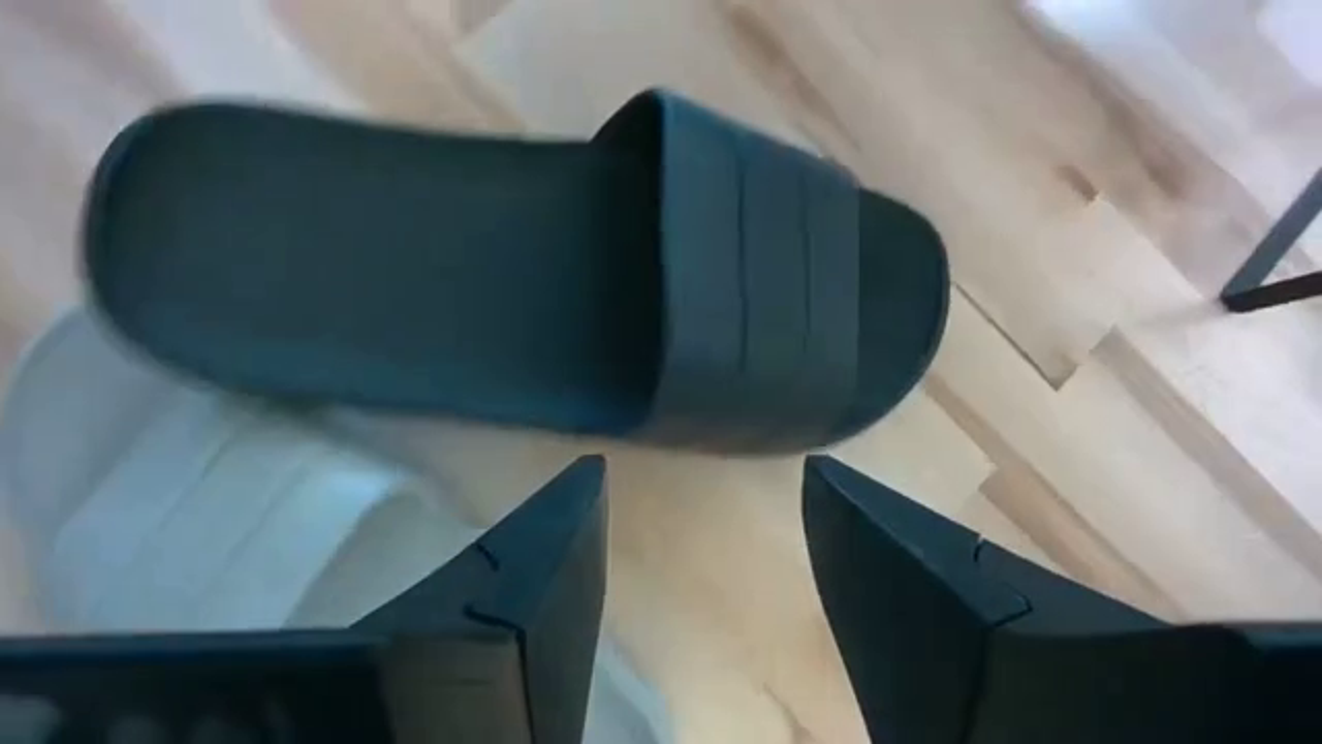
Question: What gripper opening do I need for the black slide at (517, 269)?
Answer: Somewhere near 9.2 cm.

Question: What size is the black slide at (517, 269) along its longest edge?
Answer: Around 27.7 cm long.

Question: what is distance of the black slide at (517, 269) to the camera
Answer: Depth: 21.1 cm.

